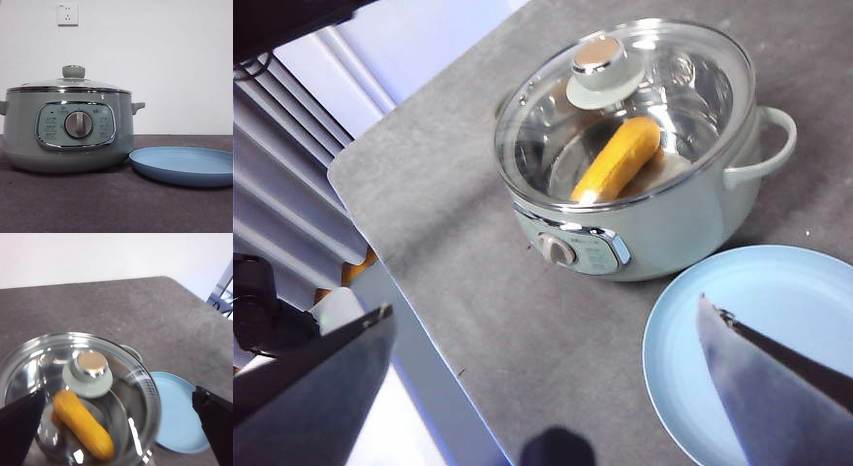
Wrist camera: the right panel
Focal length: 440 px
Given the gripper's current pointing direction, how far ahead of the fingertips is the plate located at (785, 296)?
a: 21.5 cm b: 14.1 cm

a

